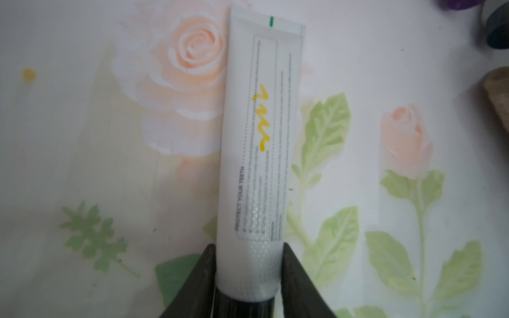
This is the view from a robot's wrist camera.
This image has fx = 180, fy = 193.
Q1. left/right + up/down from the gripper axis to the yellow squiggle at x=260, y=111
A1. 0.005 m right, 0.064 m up

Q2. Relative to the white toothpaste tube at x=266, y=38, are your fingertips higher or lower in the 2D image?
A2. lower

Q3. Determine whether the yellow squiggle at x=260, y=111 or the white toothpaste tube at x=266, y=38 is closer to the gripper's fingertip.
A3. yellow squiggle

